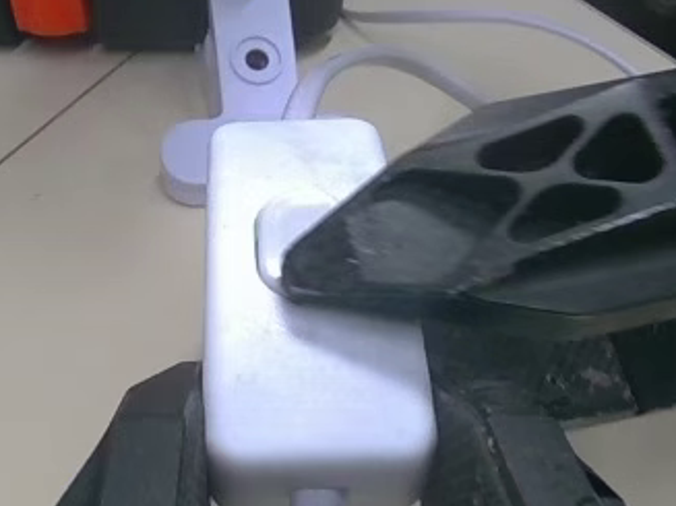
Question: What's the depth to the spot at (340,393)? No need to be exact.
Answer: 8cm

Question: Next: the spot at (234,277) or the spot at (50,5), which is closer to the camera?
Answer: the spot at (234,277)

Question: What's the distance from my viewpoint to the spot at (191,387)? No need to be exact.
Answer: 8cm

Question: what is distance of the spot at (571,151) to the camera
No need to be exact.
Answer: 9cm

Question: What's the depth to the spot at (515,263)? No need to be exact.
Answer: 8cm

